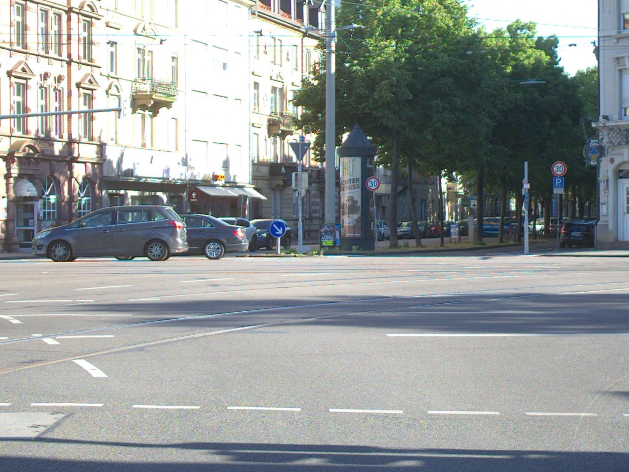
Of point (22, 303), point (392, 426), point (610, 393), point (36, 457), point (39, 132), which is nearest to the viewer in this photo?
point (36, 457)

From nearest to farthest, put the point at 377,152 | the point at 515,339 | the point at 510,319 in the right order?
the point at 515,339, the point at 510,319, the point at 377,152

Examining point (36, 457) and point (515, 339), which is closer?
point (36, 457)

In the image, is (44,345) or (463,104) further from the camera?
(463,104)

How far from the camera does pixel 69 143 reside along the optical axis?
72384 millimetres

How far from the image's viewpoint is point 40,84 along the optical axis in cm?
6957

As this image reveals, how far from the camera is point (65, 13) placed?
236 feet

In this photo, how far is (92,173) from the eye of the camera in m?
74.0

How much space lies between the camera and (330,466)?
8.69 metres

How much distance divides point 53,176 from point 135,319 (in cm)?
5291

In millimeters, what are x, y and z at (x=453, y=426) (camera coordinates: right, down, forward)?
(939, 1277, 10308)

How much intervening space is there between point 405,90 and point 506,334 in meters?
49.3

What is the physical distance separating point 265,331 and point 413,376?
14.7 feet

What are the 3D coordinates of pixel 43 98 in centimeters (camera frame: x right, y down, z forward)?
(-1232, -620, 6983)

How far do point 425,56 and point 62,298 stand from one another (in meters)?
46.6

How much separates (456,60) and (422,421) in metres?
58.0

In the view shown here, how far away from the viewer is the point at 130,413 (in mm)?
10627

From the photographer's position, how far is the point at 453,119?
6838cm

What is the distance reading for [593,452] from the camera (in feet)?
30.7

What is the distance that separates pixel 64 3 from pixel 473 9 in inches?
749

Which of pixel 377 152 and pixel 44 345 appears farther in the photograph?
pixel 377 152

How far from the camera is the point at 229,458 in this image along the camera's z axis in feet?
29.3

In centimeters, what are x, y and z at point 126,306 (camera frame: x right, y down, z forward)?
(-260, 97, 2114)
